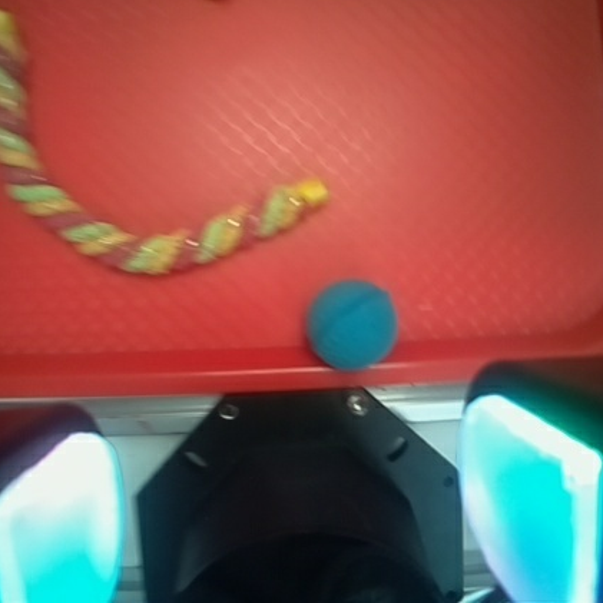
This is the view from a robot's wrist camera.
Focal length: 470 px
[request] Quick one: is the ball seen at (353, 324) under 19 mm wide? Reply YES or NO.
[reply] NO
